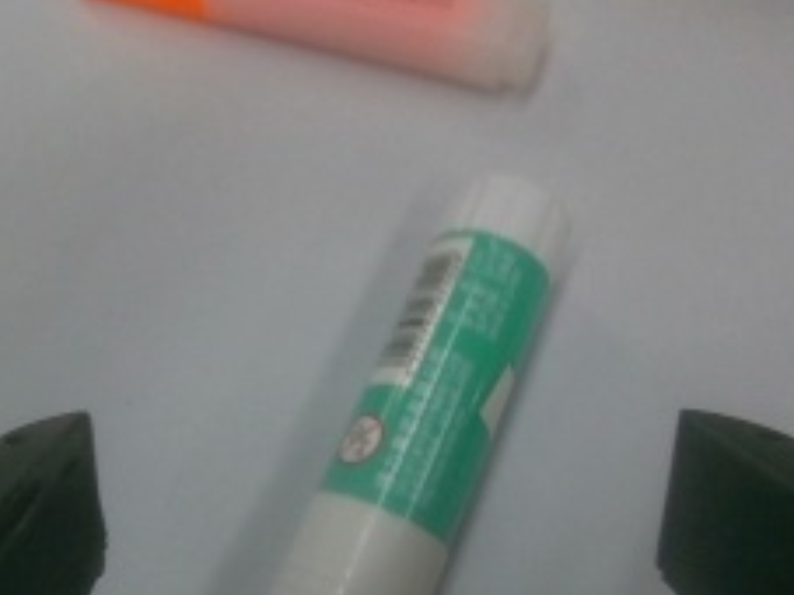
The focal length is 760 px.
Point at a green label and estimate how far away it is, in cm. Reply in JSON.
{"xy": [424, 414], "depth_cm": 13.1}
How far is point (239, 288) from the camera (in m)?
0.169
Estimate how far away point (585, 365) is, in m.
0.159
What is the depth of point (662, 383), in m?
0.156
